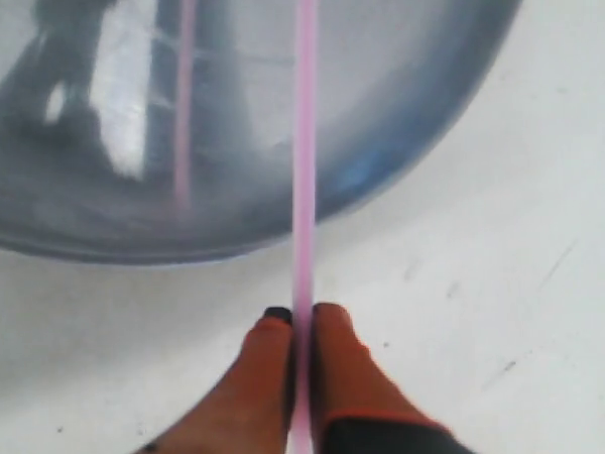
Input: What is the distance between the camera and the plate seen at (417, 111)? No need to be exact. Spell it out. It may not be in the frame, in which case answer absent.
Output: one hundred seventy-one millimetres
